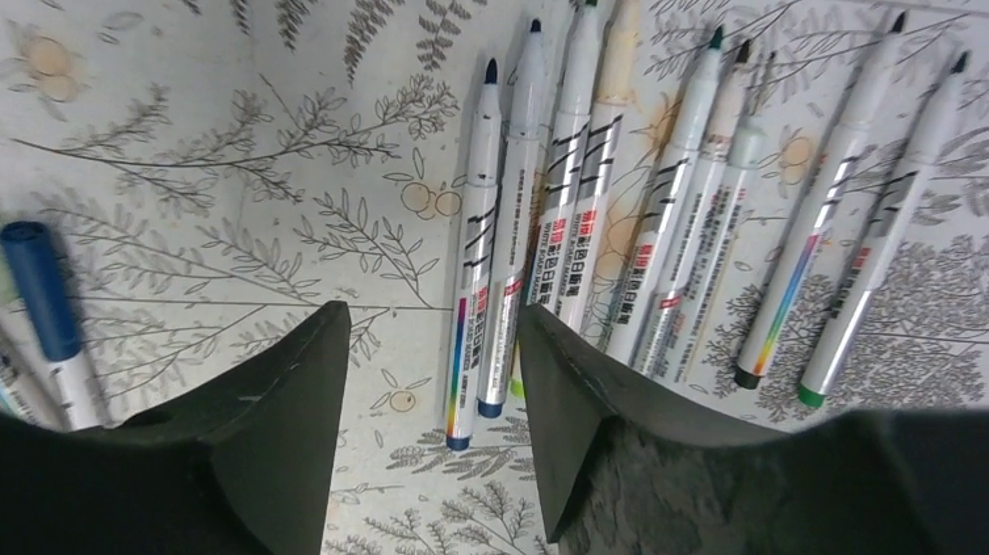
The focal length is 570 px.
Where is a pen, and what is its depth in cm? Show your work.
Position in the image: (809, 232)
Endpoints: (741, 385), (905, 13)
Apparent span = √((905 − 741)² + (385 − 13)²) = 407 px
True span ≈ 13.4 cm
Depth = focal length × true span ÷ apparent span = 570 × 13.4 ÷ 407 = 18.8 cm
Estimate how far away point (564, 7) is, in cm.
16.0
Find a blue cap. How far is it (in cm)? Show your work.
Position in the image: (24, 236)
Endpoints: (18, 222), (71, 357)
Apparent span = √((71 − 18)² + (357 − 222)²) = 145 px
True span ≈ 4.2 cm
Depth = focal length × true span ÷ apparent span = 570 × 4.2 ÷ 145 = 16.5 cm
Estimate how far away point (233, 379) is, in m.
0.092
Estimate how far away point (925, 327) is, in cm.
22.8
